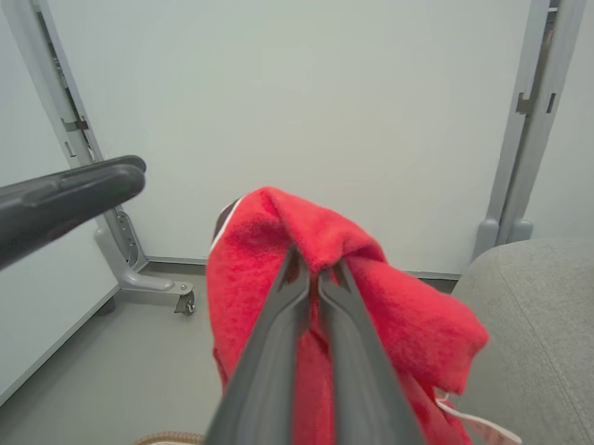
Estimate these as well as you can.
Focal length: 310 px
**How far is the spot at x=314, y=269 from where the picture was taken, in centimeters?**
Its depth is about 9.2 centimeters.

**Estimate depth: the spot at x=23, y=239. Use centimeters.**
The camera is 9.5 centimeters from the spot at x=23, y=239.

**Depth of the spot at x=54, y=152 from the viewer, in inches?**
25.3 inches from the camera.

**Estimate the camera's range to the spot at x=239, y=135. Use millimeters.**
The spot at x=239, y=135 sits about 690 millimeters away.

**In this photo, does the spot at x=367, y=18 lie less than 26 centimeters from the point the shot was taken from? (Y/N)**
N

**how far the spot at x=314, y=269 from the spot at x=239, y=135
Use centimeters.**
It's about 64.9 centimeters.

